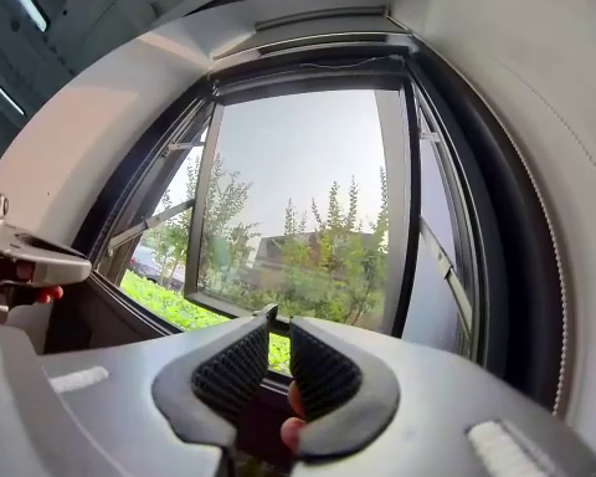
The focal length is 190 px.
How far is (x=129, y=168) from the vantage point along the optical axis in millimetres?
348

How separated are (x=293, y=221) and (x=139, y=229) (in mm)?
440

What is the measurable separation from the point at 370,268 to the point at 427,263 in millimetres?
148

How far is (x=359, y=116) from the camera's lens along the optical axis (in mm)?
492

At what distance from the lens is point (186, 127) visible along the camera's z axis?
0.48 meters

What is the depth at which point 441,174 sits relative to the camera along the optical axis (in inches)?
13.46

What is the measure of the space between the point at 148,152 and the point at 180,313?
0.67m

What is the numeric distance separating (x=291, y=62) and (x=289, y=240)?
0.56 metres

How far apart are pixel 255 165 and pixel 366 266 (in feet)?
1.49

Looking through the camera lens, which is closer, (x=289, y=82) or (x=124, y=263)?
(x=124, y=263)

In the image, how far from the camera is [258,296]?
57.0 centimetres

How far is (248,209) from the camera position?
22.63 inches

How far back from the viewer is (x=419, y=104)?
393 millimetres

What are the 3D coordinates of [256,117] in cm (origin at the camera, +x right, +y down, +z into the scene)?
(-13.8, -42.0, 56.8)

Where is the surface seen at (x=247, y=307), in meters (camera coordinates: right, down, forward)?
(-0.159, 0.225, 0.580)

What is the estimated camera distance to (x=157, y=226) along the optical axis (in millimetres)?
467

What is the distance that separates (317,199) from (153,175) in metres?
0.47

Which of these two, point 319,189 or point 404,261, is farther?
point 319,189

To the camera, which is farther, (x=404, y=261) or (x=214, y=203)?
(x=214, y=203)

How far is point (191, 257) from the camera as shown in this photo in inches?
23.73

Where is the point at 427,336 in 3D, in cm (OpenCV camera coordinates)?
(31.1, 23.2, 38.4)
